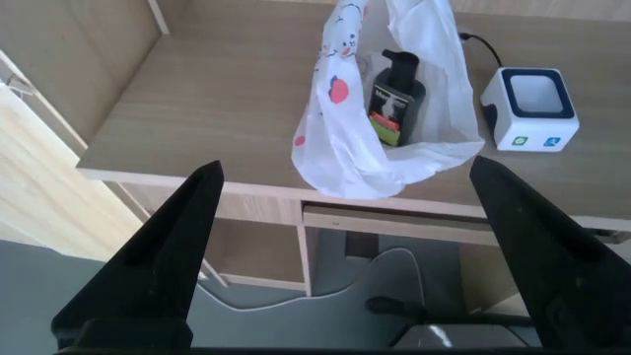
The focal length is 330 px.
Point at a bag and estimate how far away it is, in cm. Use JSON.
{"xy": [353, 168], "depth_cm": 37.6}
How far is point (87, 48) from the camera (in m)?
0.49
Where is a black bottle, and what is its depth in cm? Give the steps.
Position in the image: (397, 95)
Edge pixels: (371, 90), (420, 105)
Apparent span = sqrt((420 - 371)^2 + (105 - 90)^2) = 51 px
True span ≈ 6.6 cm
Depth = focal length * true span / apparent span = 330 * 6.6 / 51 = 42.7 cm
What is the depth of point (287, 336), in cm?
100.1
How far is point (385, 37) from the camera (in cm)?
57.2
